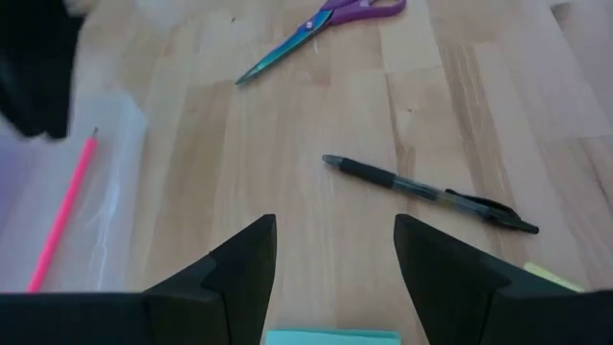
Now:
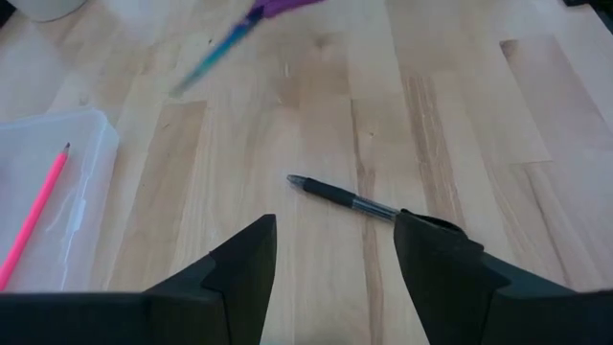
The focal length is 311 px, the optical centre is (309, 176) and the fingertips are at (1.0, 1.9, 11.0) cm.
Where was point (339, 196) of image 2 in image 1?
[378, 177]
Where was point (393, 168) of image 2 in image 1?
[435, 145]
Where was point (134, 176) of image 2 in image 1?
[163, 161]
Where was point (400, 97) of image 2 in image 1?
[440, 70]
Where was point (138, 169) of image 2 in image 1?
[167, 153]
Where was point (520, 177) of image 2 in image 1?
[577, 154]
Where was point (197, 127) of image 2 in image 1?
[225, 109]
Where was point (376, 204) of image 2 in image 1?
[418, 184]
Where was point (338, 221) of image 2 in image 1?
[378, 202]
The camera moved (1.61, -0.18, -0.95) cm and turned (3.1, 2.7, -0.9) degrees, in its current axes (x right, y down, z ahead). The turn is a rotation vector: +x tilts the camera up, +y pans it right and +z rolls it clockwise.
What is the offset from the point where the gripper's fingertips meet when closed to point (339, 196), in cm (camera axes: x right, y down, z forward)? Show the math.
In image 1: (378, 177)
Lens distortion: small
Without the rotation = (378, 177) rotated by (-3.1, -2.7, 0.9) degrees = (363, 195)
Shift in x = 363 - 339 = 24 px
Pixels from centre = 363 - 309 = 54 px
Depth = (focal length * move right - pixels from centre * move ahead) / shift = (311 * 1.61 - 54 * (-0.95)) / 24 = (500.71 - (-51.3)) / 24 = 552.01 / 24 = 23.0 cm
Right of the camera = (x - centre x) * depth / focal length = (339 - 309) * 23.0 / 311 = 2.2 cm
Down from the camera = (y - centre y) * depth / focal length = (196 - 176) * 23.0 / 311 = 1.5 cm
Offset = (right, down, depth) - fingertips = (2.2, 1.5, 23.0) - (1.0, 1.9, 11.0) = (1.2, -0.4, 12.0) cm
Would the fingertips close on that exact spot? no
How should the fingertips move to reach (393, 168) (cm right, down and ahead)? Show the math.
In image 1: (435, 145)
Lens distortion: small
Without the rotation = (435, 145) rotated by (-3.1, -2.7, 0.9) degrees = (418, 164)
Shift in x = 418 - 393 = 25 px
Pixels from centre = 418 - 309 = 109 px
Depth = (focal length * move right - pixels from centre * move ahead) / shift = (311 * 1.61 - 109 * (-0.95)) / 25 = (500.71 - (-103.55)) / 25 = 604.26 / 25 = 24.2 cm
Right of the camera = (x - centre x) * depth / focal length = (393 - 309) * 24.2 / 311 = 6.5 cm
Down from the camera = (y - centre y) * depth / focal length = (168 - 176) * 24.2 / 311 = -0.6 cm
Offset = (right, down, depth) - fingertips = (6.5, -0.6, 24.2) - (1.0, 1.9, 11.0) = (5.5, -2.5, 13.2) cm
Would the fingertips close on that exact spot? no
